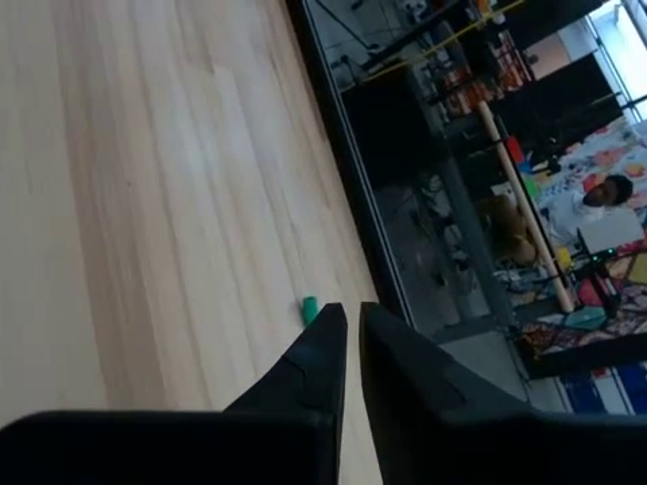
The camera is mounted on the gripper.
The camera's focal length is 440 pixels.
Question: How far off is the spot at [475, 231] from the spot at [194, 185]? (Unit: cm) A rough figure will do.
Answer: 237 centimetres.

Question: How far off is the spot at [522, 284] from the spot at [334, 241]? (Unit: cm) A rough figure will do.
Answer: 230 centimetres.

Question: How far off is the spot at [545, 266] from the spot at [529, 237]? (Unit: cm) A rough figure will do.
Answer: 18 centimetres.

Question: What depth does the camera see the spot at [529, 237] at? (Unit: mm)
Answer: 2368 millimetres.

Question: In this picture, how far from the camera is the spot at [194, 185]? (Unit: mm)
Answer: 253 millimetres.

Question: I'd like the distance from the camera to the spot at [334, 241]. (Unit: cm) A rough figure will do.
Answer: 38 centimetres.

